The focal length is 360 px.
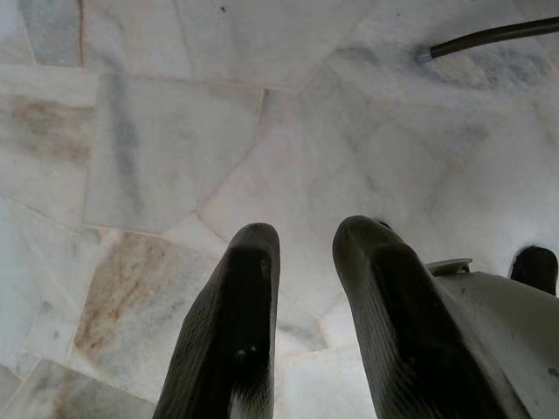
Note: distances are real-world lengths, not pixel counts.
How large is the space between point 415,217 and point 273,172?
11.28 inches

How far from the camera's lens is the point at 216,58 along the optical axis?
0.732 m

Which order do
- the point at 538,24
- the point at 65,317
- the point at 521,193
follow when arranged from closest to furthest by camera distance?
the point at 538,24, the point at 521,193, the point at 65,317

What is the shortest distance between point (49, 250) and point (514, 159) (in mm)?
964

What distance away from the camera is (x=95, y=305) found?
75.6cm

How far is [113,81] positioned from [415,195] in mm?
676

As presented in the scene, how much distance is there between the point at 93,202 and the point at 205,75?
0.362 meters

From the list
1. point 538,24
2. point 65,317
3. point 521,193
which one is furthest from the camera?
point 65,317

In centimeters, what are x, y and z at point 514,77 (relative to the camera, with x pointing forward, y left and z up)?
(65.5, -43.0, 24.9)

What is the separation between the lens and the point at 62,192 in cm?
77.3

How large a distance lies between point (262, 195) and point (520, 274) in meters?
0.502

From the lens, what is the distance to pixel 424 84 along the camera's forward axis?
674 millimetres

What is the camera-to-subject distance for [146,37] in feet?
2.476

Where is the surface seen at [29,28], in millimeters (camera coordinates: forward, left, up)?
(791, 570, 410)

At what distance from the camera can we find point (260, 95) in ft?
2.349

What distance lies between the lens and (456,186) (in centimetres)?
66.5

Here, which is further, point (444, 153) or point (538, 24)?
point (444, 153)

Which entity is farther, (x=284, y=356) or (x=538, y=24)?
(x=284, y=356)

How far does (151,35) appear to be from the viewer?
75.3 centimetres

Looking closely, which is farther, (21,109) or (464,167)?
(21,109)

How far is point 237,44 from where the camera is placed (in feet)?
2.379

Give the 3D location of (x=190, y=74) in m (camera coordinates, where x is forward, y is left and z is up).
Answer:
(0.739, 0.193, 0.285)

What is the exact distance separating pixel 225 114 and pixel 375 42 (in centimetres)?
32.7
